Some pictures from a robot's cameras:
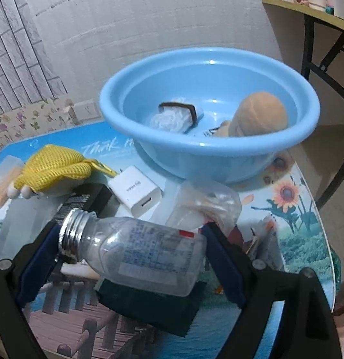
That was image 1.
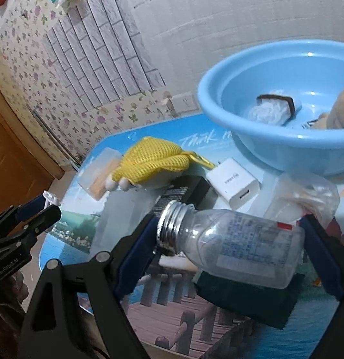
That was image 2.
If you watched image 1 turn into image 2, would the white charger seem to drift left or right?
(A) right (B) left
A

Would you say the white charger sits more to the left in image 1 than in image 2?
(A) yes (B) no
A

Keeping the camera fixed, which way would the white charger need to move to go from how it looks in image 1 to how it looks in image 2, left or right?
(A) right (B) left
A

